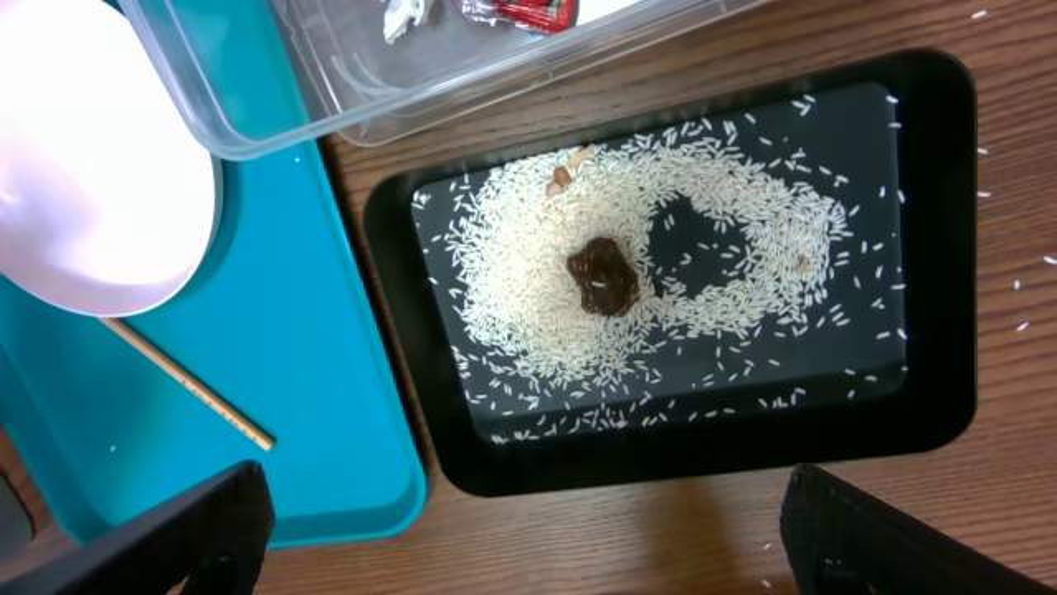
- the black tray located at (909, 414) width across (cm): 20
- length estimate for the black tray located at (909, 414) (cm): 29
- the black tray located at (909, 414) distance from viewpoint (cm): 29
